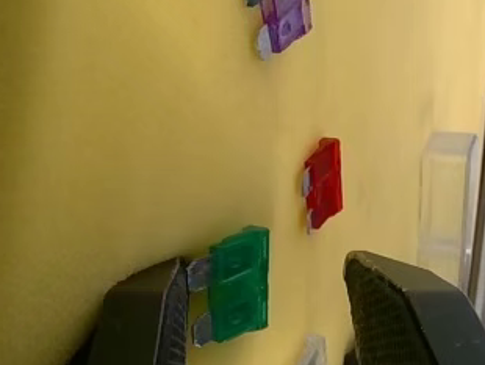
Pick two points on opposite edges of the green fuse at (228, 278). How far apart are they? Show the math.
Actual span: about 1.8 cm
Endpoints: (228, 237), (228, 339)
Span in the image = 339 - 237 = 102 px
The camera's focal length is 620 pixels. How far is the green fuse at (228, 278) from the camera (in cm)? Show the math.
Distance = focal length * actual span / span in the image = 620 * 1.8 / 102 = 10.9 cm
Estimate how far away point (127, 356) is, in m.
0.068
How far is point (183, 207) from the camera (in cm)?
9.7
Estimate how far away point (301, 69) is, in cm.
13.4
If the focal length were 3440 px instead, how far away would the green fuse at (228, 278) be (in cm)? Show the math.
Distance = focal length * actual span / span in the image = 3440 * 1.8 / 102 = 60.7 cm
